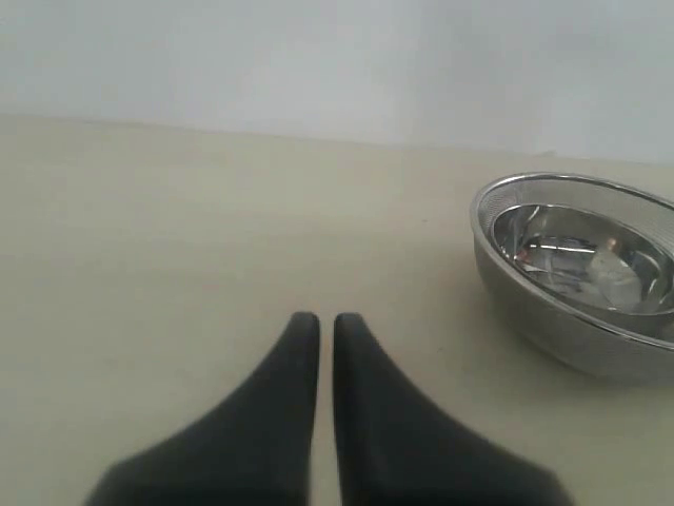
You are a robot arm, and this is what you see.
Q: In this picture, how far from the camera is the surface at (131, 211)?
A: I'd estimate 47.8cm.
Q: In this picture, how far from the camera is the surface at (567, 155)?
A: I'd estimate 70.3cm.
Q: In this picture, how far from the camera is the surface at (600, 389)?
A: I'd estimate 34.3cm.
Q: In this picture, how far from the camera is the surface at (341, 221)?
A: I'd estimate 49.8cm.
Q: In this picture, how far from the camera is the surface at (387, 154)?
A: I'd estimate 65.1cm.
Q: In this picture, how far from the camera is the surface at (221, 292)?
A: I'd estimate 39.1cm.
